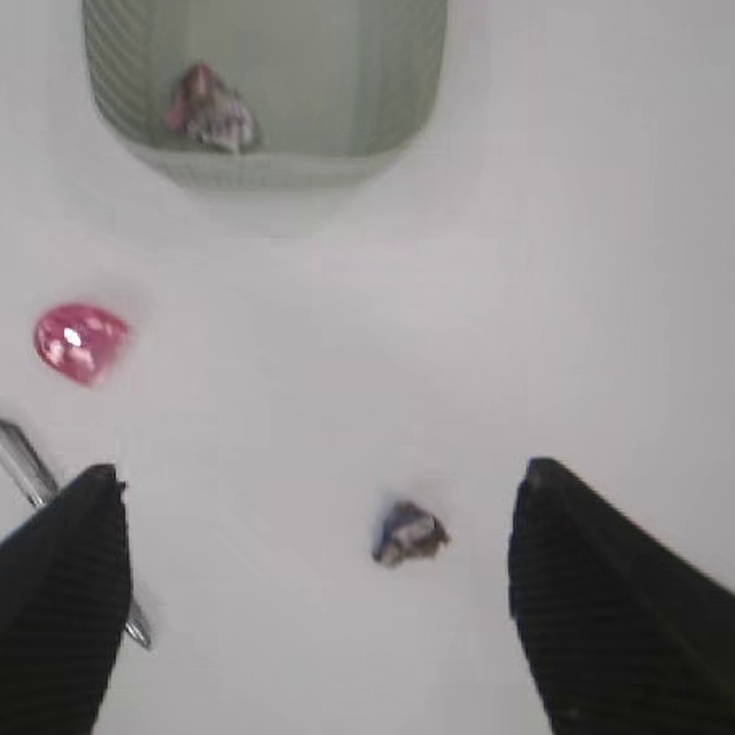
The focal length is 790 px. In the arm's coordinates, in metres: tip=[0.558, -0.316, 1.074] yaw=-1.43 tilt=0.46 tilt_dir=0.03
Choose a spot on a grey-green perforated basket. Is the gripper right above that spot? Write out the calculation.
Grey-green perforated basket: at (145, 60)
Where the gripper would land: (277, 385)
Offset right in the image ≈ -0.067 m
Offset up in the image ≈ 0.170 m
Image right, in the arm's axes = (cos(yaw), sin(yaw)) = (cos(-1.43), sin(-1.43)) = (0.140, -0.990)
Image up, in the arm's axes = (-sin(yaw), cos(yaw)) = (0.990, 0.140)
Move = offset right * image right + offset up * image up = -0.067 * (0.140, -0.990) + 0.170 * (0.990, 0.140) = (0.159, 0.090) m
New position = tip + move = (0.558, -0.316) + (0.159, 0.090) = (0.717, -0.226) m
Length of the move = sqrt(0.159^2 + 0.090^2) = 0.183 m
Lined up (within 0.02 m)? 0.183 >= 0.02, so no
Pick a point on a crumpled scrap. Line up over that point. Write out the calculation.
Crumpled scrap: at (213, 108)
Where the gripper would land: (277, 385)
Offset right in the image ≈ -0.032 m
Offset up in the image ≈ 0.144 m
Image right, in the arm's axes = (cos(yaw), sin(yaw)) = (cos(-1.43), sin(-1.43)) = (0.140, -0.990)
Image up, in the arm's axes = (-sin(yaw), cos(yaw)) = (0.990, 0.140)
Move = offset right * image right + offset up * image up = -0.032 * (0.140, -0.990) + 0.144 * (0.990, 0.140) = (0.138, 0.052) m
New position = tip + move = (0.558, -0.316) + (0.138, 0.052) = (0.696, -0.264) m
Length of the move = sqrt(0.138^2 + 0.052^2) = 0.147 m
Already lined up (within 0.02 m)? 0.147 >= 0.02, so no
